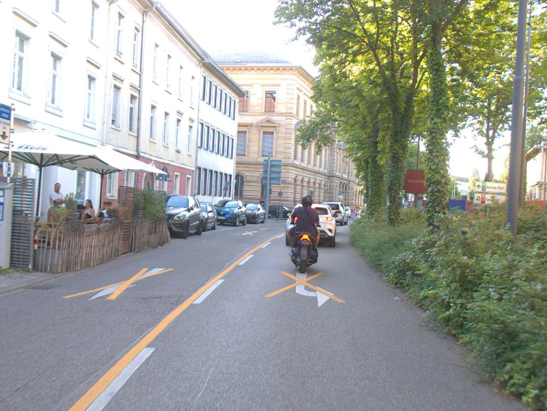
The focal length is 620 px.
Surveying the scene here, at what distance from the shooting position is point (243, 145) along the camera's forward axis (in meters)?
72.3

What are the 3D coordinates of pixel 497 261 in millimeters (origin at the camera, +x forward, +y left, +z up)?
(7765, -2799, -666)

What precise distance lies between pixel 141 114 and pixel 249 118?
3930cm

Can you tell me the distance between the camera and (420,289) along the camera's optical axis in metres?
9.82

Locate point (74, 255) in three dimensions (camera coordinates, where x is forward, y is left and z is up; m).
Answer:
(13.30, 4.33, -1.03)

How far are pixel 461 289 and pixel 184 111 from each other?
36.5 metres

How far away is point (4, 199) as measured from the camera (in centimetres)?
1214

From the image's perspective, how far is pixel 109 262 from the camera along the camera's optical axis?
15.5 metres

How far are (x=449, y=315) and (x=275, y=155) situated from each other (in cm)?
6400

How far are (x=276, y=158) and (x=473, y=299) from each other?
212 feet

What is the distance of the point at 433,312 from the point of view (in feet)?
26.0

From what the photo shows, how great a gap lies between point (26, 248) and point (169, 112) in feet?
88.0

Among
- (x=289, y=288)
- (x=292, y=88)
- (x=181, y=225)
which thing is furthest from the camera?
(x=292, y=88)

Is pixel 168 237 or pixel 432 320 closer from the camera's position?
pixel 432 320

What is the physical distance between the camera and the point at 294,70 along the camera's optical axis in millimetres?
70445

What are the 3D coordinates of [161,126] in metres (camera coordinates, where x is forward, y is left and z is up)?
(36.94, 6.77, 4.51)

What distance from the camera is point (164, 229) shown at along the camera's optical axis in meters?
21.3

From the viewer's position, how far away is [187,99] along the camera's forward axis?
43140 millimetres

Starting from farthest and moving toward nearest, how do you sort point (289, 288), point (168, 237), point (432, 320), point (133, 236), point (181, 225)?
point (181, 225)
point (168, 237)
point (133, 236)
point (289, 288)
point (432, 320)

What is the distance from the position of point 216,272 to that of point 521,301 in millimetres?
8202

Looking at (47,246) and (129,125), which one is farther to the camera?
(129,125)

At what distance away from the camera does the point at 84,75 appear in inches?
1000

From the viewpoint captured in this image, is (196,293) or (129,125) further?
(129,125)
